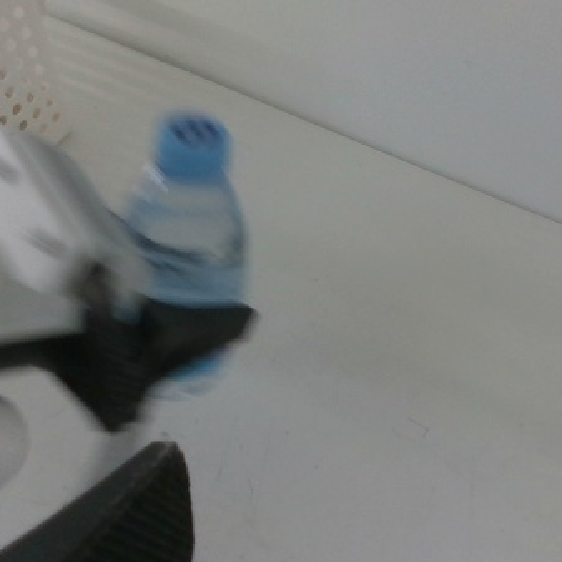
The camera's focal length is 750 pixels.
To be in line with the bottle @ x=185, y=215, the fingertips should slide 9.4 centimetres to the left.
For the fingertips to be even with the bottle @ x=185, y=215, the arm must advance 23.1 centimetres.
